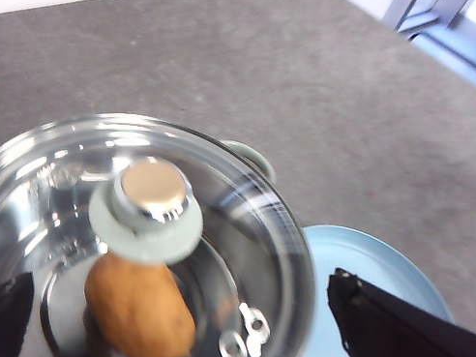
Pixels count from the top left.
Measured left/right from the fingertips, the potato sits 3.1 cm to the left.
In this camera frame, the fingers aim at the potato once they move down.
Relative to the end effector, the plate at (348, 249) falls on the right.
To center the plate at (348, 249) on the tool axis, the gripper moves 18.9 cm to the right and 16.2 cm down.
